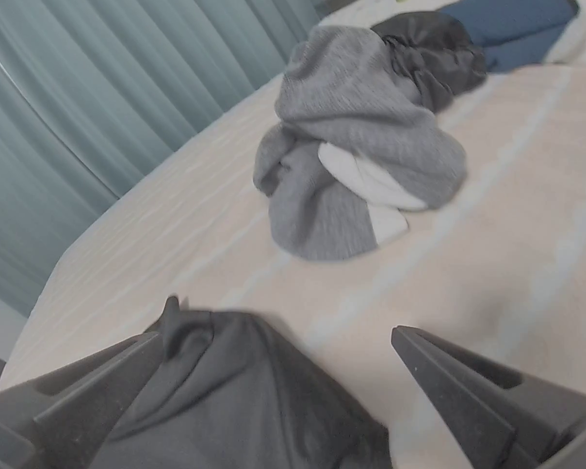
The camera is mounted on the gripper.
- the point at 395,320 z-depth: 5.5in
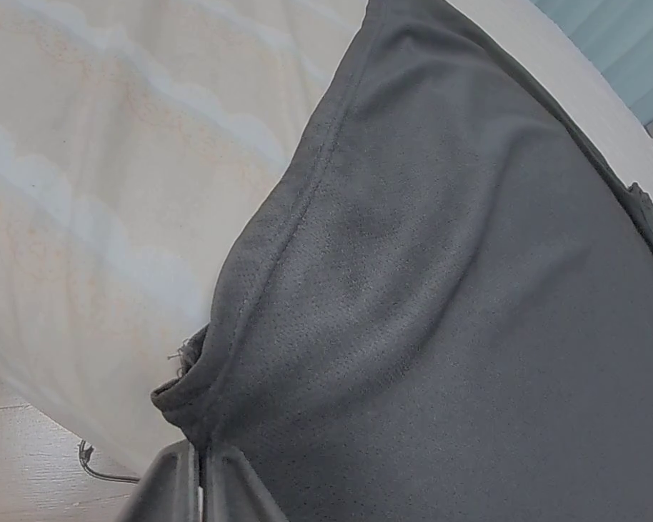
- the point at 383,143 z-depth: 7.1in
